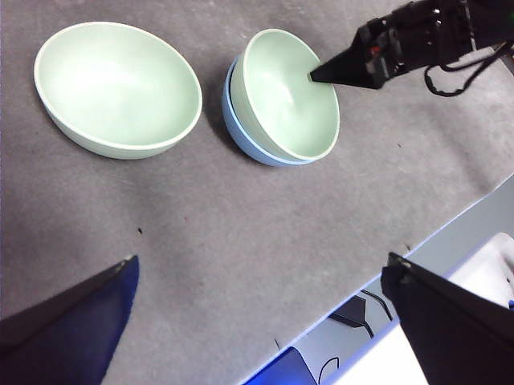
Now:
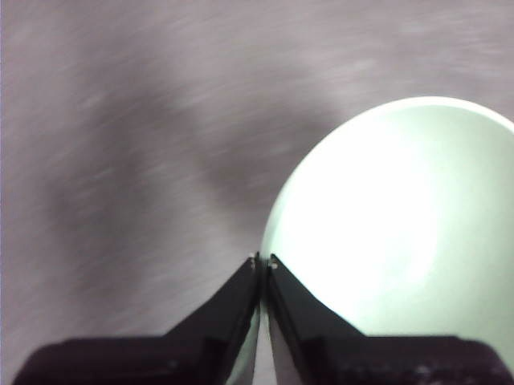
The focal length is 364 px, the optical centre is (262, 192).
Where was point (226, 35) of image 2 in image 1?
out of view
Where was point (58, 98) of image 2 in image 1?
out of view
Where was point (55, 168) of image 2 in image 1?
out of view
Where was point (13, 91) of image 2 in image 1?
out of view
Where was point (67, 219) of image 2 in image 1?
out of view
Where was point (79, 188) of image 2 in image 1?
out of view
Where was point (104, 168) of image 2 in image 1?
out of view
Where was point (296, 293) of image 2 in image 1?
on the gripper
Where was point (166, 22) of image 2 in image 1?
out of view
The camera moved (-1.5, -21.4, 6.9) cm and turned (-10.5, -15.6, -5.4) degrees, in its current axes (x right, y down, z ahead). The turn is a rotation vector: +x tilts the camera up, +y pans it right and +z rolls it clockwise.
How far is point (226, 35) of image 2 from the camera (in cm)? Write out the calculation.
Match in image 1: out of view, so can't triangulate
Estimated depth: about 35.3 cm
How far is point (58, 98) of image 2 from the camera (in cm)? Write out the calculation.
Match in image 1: out of view, so can't triangulate
Estimated depth: about 30.5 cm
